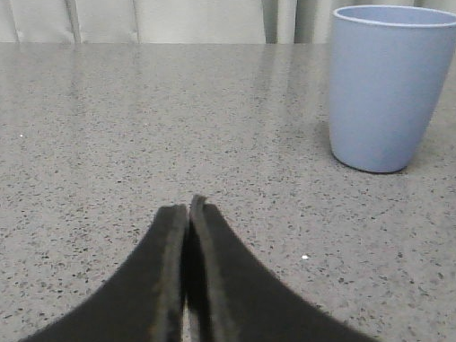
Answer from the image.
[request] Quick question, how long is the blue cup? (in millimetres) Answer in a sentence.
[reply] I'd guess 120 millimetres.
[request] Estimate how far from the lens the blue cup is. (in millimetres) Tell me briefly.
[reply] Depth: 272 millimetres.
